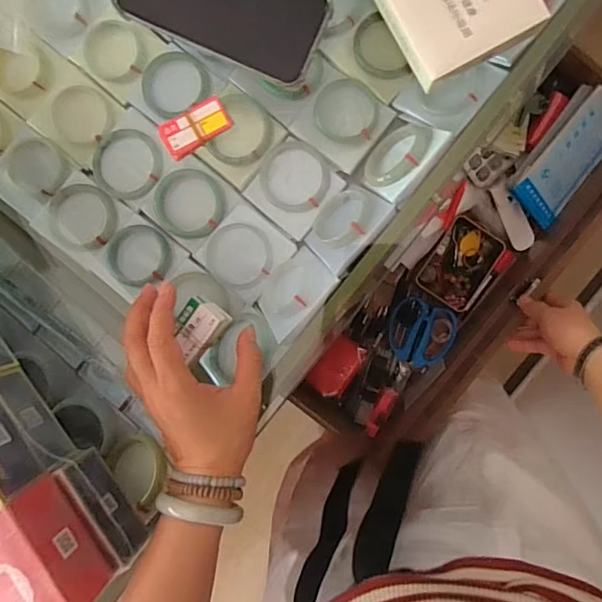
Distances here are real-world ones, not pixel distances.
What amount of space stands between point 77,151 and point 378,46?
1.082 feet

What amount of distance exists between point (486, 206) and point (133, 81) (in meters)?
0.47

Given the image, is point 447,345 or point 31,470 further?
point 447,345

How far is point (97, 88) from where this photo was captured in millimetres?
514

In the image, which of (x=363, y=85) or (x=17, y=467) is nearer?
(x=17, y=467)

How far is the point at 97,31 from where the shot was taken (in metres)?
0.50

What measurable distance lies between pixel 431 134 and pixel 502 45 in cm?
9.8

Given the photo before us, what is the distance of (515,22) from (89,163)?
424 millimetres

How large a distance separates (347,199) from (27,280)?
0.34 metres

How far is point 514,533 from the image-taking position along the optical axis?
40.8 centimetres

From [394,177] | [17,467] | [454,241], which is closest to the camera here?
[17,467]

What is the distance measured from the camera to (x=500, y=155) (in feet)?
2.03

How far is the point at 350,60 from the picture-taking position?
46.0cm

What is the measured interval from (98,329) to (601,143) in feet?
2.21

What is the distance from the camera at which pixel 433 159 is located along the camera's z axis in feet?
1.32

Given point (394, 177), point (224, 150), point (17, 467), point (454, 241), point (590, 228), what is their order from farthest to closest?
point (454, 241) > point (590, 228) > point (224, 150) > point (394, 177) > point (17, 467)

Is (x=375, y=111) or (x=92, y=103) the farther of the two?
(x=92, y=103)

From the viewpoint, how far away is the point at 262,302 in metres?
0.48

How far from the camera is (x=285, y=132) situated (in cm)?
47.8

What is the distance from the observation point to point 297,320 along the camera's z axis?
0.44m

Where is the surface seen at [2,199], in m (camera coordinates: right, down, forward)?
(-0.317, -0.110, 0.545)

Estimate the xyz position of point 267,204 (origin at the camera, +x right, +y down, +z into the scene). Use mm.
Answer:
(-33, -99, 486)

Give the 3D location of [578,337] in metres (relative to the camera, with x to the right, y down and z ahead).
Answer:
(0.288, 0.037, 0.473)
